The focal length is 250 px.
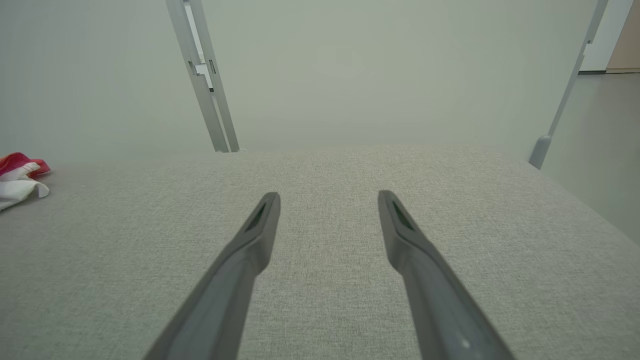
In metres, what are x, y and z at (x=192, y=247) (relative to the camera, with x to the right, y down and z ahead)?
(-0.129, 0.071, 0.251)

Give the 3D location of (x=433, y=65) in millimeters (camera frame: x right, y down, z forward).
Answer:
(298, -298, 638)

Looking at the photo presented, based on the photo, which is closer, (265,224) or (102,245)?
(265,224)

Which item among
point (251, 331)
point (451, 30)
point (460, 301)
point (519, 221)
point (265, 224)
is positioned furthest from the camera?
point (451, 30)

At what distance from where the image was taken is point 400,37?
1.990ft

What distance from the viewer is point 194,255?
0.242m

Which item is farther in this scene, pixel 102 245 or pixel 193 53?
pixel 193 53

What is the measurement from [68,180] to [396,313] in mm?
551

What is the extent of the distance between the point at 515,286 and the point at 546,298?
0.022 meters

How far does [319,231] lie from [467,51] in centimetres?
64.5

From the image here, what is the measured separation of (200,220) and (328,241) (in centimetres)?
15.3

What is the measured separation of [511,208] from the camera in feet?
0.911

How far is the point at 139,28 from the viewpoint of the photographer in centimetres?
60.3

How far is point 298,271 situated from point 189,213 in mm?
162

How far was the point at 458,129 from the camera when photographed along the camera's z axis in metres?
0.729

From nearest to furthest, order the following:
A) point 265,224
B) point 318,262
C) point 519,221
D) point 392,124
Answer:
point 265,224 < point 318,262 < point 519,221 < point 392,124

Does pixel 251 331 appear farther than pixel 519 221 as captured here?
No

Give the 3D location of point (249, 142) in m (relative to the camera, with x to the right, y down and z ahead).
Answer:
(-0.217, -0.114, 0.774)

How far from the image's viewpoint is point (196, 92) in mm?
691

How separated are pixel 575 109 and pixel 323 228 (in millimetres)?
919

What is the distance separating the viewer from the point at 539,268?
20.9cm

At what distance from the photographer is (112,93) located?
68.8cm

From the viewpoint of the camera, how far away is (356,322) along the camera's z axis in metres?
0.183
